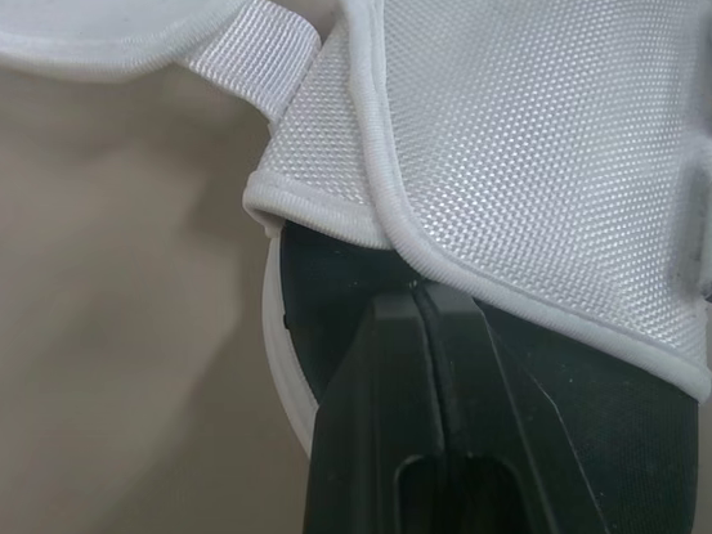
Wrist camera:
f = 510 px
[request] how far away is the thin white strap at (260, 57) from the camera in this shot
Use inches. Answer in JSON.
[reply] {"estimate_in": 4.0}
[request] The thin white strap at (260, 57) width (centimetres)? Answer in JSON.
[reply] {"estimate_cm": 1.8}
